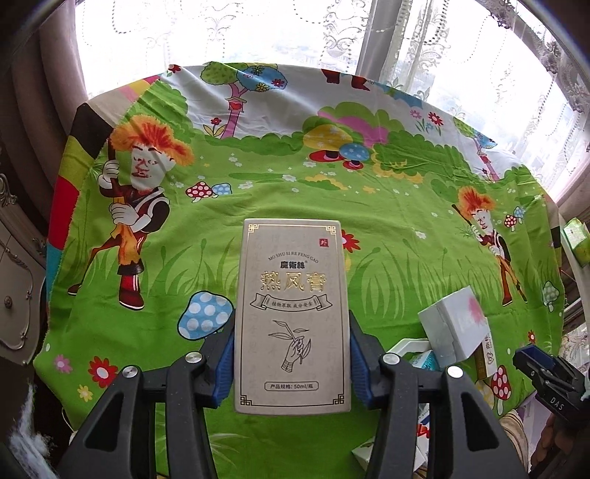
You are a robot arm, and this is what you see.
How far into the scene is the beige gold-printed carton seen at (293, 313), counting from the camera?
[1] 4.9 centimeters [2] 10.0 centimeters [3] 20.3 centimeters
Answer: [2] 10.0 centimeters
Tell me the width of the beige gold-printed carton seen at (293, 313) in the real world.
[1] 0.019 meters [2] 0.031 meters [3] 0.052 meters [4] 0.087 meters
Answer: [3] 0.052 meters
